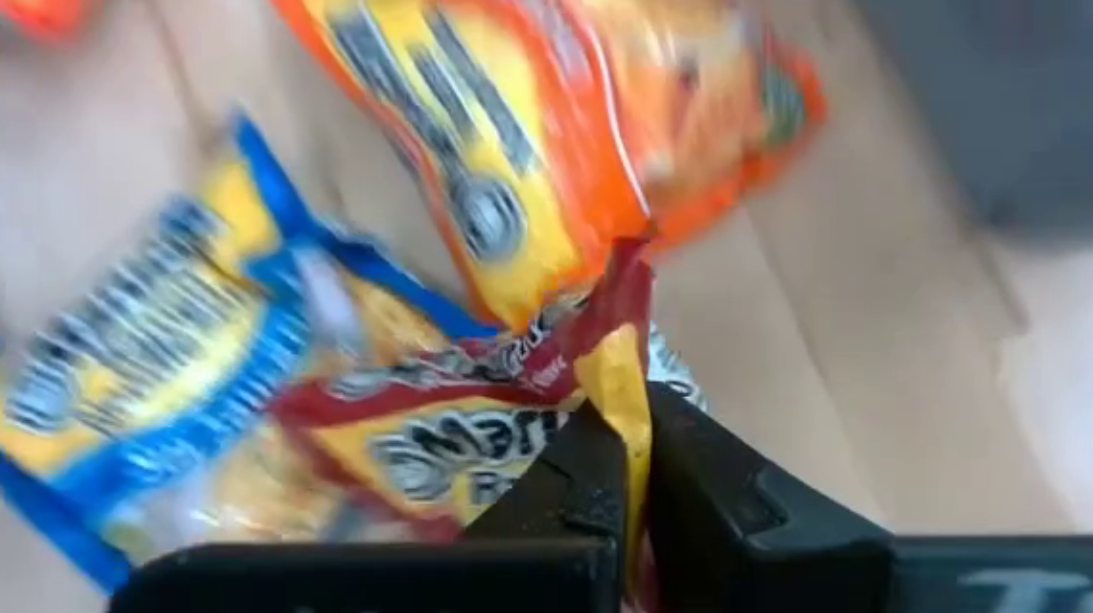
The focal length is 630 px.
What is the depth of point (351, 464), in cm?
16.4
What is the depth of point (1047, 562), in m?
0.035
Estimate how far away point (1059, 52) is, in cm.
17.7
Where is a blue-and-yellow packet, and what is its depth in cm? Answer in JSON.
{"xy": [131, 449], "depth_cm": 18.0}
